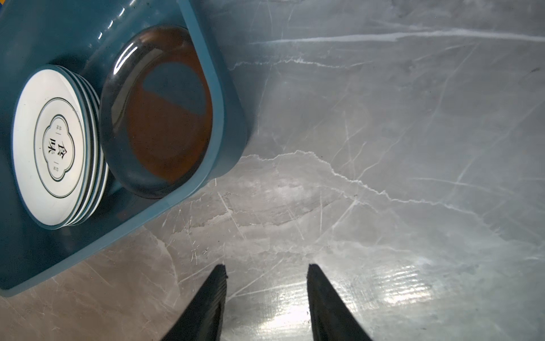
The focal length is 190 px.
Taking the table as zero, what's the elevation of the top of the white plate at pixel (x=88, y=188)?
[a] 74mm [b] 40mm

b

